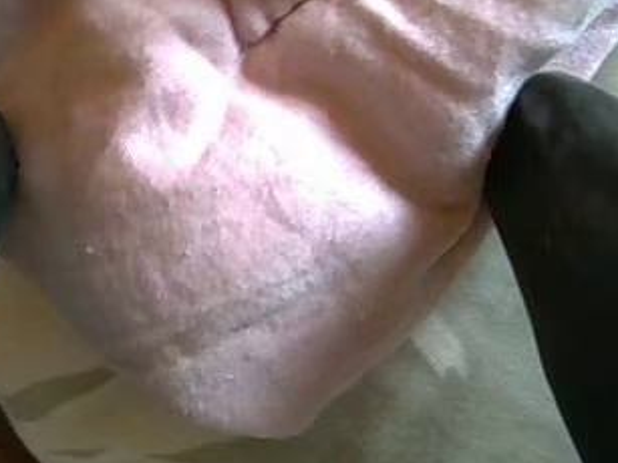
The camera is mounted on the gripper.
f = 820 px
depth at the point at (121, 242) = 8.8 cm.
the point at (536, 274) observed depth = 9.3 cm.
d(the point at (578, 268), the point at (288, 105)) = 3.5 cm.
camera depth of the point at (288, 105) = 9.1 cm.
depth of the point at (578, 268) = 8.2 cm.
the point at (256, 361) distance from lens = 9.8 cm.
